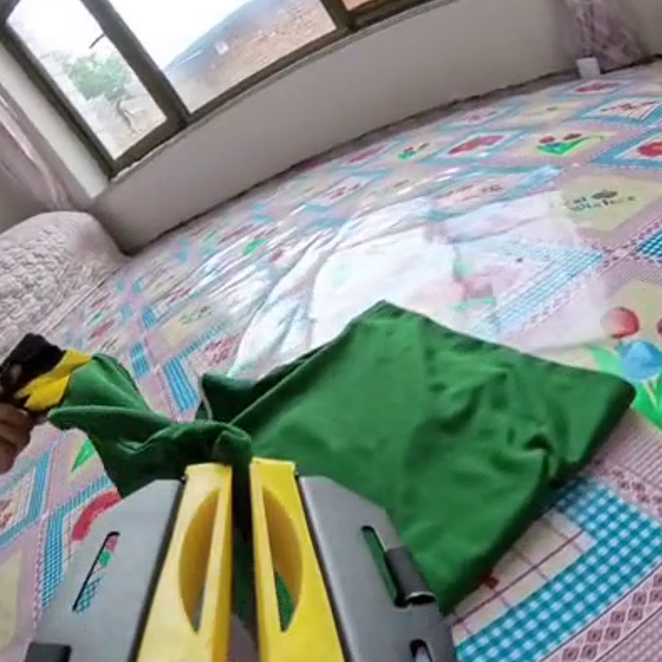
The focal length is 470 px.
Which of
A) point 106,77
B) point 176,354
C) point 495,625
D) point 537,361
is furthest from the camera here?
point 106,77

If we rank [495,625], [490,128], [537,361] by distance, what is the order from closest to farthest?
[495,625] < [537,361] < [490,128]

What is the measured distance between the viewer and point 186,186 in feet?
8.213

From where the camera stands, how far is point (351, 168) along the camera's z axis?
170.8 cm

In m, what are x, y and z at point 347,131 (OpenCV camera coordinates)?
(0.096, -0.932, 2.176)

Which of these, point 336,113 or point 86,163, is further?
point 86,163

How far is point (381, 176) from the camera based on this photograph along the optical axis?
1.408 meters

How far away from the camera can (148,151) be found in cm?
268.5

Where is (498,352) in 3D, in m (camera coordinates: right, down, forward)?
(0.174, 0.015, 0.485)

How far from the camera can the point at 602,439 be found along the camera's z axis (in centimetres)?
35.0

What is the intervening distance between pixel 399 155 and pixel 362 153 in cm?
31.8

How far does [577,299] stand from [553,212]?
28.4 centimetres

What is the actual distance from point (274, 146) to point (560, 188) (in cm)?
173.3

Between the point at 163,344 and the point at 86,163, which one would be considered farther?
the point at 86,163

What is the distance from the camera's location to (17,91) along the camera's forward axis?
7.820 ft

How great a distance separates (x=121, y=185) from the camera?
255.7cm

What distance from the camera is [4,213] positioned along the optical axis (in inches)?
101.67

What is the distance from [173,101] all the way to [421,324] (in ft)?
8.136

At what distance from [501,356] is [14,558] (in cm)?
79.9

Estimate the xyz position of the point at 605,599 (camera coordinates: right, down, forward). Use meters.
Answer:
(0.191, 0.159, 0.251)

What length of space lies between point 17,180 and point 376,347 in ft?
9.620

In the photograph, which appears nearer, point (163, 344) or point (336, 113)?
point (163, 344)

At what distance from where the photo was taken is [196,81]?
7.949 feet
